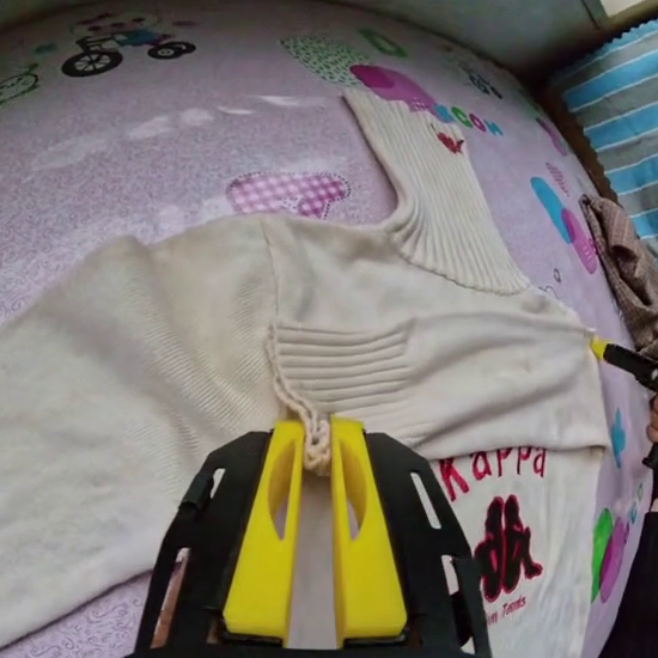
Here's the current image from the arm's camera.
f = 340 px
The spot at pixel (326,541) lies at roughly 140 mm from the camera.
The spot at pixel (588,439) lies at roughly 280 mm from the camera.
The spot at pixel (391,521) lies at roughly 74 mm from the camera.
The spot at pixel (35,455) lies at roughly 101 mm from the camera.
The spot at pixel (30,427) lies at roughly 104 mm from the camera.
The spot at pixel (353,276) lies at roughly 200 mm from the camera.
